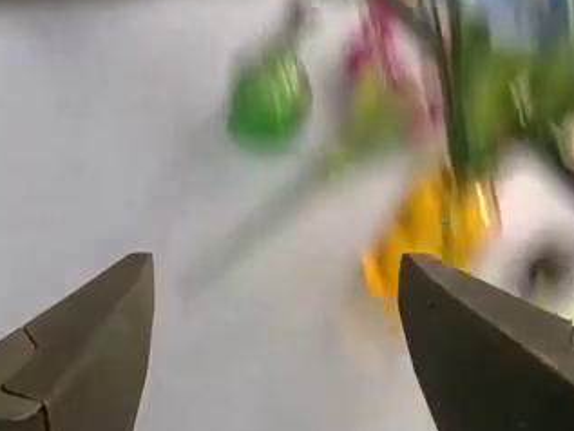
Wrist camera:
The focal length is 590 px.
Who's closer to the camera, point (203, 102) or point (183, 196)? Point (183, 196).
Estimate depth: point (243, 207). It's about 17.0 in away.
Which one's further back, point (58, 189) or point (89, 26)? Point (89, 26) is further away.
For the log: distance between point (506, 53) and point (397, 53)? Just about 11.9 in.
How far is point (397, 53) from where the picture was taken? Estimated at 21.4 in.
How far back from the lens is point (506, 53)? That's 9.9 in.
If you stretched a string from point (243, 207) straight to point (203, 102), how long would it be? I'd say 4.8 in.
